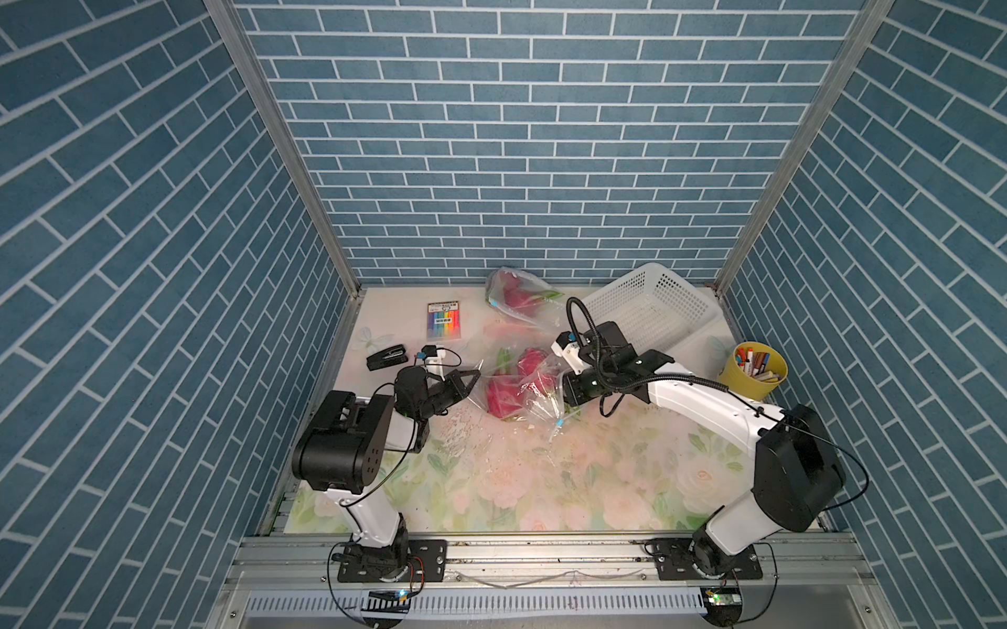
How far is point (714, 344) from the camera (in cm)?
111.1
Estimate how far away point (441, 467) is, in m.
0.871
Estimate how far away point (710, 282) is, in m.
1.278
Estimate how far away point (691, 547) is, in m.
0.758
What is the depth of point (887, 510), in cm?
70.9
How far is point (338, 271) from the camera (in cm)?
118.8
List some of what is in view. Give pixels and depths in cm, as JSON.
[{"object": "black stapler", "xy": [394, 355], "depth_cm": 104.1}, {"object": "aluminium base rail", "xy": [501, 583], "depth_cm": 73.3}]
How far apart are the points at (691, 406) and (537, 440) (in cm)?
44.3
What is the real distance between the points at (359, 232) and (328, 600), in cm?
87.6
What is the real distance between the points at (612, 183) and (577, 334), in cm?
45.7
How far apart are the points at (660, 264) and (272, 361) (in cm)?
104.7
